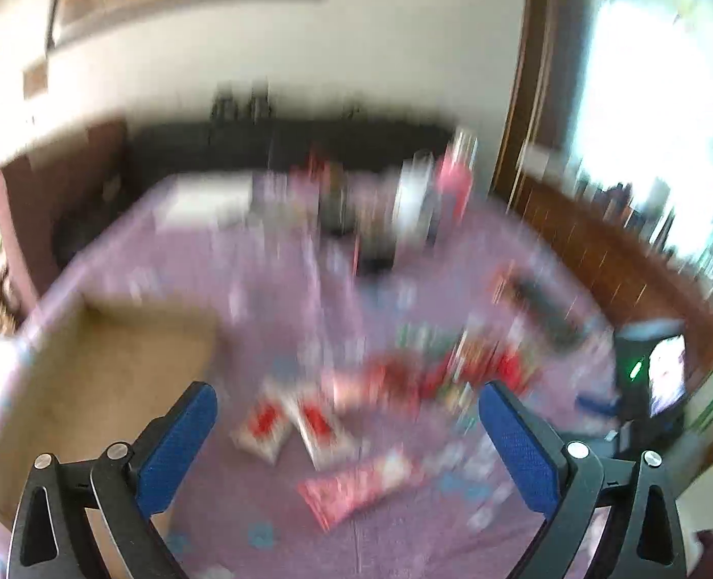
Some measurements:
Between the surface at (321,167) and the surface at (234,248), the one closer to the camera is the surface at (234,248).
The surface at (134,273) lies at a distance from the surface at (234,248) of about 17.2 cm.
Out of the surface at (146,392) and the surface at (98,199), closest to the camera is the surface at (146,392).
